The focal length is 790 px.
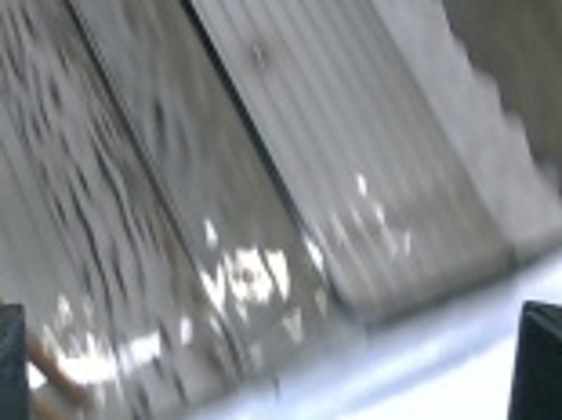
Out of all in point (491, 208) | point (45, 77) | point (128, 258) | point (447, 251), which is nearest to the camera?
point (128, 258)

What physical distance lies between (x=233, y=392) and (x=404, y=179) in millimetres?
128

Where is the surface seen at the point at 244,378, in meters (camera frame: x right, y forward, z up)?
(-0.013, 0.269, -0.058)

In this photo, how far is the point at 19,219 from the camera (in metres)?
0.258

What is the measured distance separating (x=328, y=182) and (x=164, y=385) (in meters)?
0.113

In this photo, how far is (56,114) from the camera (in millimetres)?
284

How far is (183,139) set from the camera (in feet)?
0.997

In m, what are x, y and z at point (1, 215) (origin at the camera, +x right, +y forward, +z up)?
(-0.093, 0.256, -0.002)

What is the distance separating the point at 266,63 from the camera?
1.117 ft

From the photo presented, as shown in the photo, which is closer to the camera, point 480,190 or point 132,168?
point 132,168

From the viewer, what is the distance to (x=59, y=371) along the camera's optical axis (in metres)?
0.241

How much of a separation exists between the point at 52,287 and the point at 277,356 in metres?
0.082

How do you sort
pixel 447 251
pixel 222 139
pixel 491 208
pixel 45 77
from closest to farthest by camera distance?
pixel 45 77 < pixel 222 139 < pixel 447 251 < pixel 491 208

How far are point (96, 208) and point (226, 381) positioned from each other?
75 mm

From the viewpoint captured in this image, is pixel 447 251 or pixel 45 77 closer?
pixel 45 77

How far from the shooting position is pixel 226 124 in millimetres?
317

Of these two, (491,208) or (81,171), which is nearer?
(81,171)

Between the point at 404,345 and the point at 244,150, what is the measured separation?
0.323 feet

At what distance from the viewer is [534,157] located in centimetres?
38.5

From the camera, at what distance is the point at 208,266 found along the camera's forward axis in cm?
28.2

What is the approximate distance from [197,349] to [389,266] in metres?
0.092

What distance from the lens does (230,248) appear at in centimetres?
29.0

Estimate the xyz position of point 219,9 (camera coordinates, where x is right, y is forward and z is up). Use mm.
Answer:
(-27, 344, 84)
